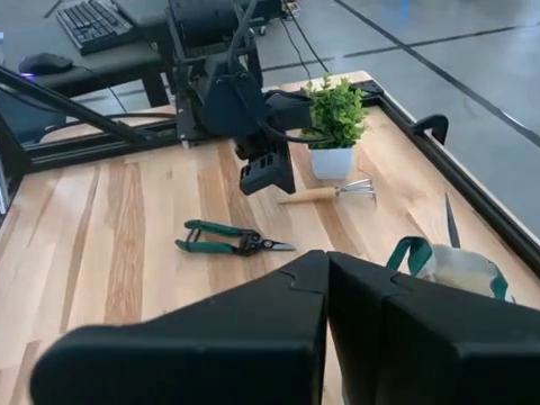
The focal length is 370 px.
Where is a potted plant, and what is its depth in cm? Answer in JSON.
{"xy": [338, 110], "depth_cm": 52.5}
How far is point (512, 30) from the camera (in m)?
3.367
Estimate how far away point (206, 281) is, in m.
0.484
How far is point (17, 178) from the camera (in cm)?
67.8
